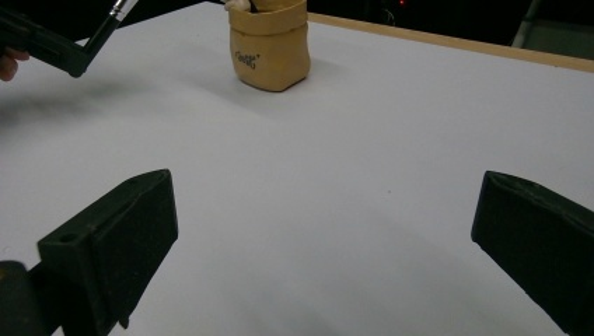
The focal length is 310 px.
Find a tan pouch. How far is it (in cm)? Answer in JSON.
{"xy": [269, 31], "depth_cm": 27.1}
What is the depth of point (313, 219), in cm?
18.8
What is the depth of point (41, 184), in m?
0.231
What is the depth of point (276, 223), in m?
0.188
